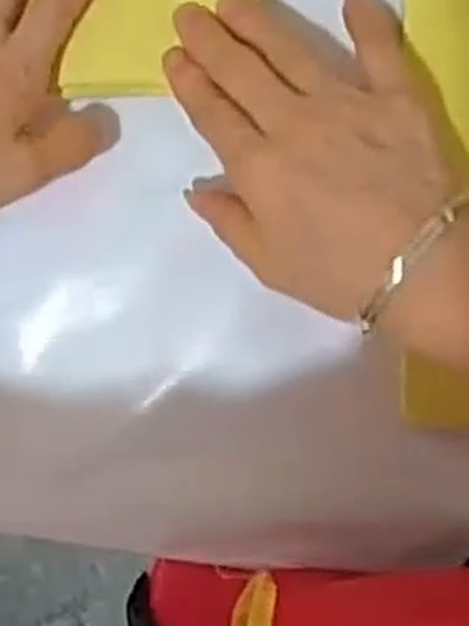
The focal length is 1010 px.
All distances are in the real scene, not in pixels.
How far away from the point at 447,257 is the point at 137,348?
173 mm

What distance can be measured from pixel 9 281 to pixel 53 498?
0.328 feet

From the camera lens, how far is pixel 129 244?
457mm

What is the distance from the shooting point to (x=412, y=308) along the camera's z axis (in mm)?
339

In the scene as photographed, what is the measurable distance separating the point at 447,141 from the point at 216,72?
3.87 inches

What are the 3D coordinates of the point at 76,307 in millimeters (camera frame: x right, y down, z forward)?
(-72, -3, 460)

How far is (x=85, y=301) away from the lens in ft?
1.509

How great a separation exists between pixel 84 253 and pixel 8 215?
3.9 centimetres

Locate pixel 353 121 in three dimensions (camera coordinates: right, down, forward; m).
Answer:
(0.041, -0.067, 0.354)

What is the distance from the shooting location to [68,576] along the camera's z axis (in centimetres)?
142.0

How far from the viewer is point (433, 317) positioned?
1.096ft

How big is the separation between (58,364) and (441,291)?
19.7 cm

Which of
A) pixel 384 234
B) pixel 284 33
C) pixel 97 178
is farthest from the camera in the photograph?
pixel 97 178

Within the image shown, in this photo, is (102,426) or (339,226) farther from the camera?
(102,426)

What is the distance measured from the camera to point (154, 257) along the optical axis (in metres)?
0.456

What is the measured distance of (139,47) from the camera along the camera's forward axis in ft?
1.368

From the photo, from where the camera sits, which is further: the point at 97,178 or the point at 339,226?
the point at 97,178

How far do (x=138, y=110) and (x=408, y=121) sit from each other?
13.7cm

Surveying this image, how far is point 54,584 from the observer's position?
141.7 centimetres

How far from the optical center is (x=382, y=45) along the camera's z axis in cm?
37.7

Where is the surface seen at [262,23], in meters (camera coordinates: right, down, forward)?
(0.011, -0.113, 0.390)

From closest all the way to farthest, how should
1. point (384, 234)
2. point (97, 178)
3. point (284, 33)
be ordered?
point (384, 234) < point (284, 33) < point (97, 178)

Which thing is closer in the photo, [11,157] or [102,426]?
[11,157]
